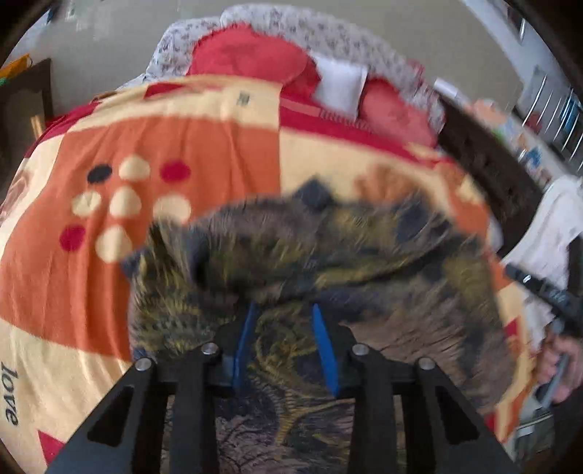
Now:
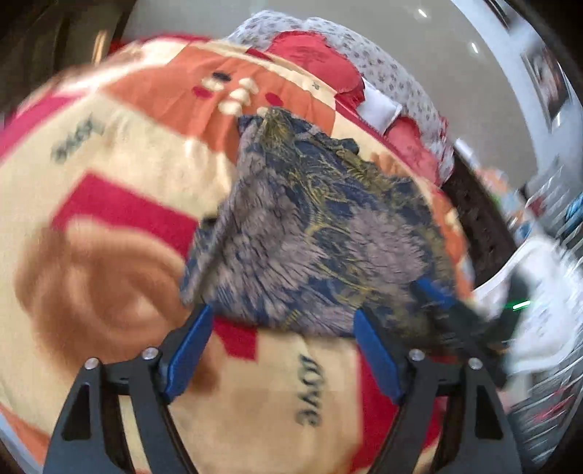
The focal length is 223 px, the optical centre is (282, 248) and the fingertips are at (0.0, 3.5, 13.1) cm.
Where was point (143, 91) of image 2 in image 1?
[20, 282]
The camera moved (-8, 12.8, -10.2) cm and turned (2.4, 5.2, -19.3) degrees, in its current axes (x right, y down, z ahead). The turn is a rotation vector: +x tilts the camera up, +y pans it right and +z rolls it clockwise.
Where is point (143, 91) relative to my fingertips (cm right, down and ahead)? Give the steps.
Match in image 1: (20, 282)
Lens distortion: too large to triangulate
Estimated depth ≈ 16.3 cm
Right of the camera ≈ -15.3 cm
Down from the camera ≈ -17.3 cm
From the fingertips = (right, down, depth) − fingertips = (-15.3, -17.3, 16.3) − (0.0, 3.5, 13.1) = (-15.3, -20.8, 3.2) cm
Between the fingers? no
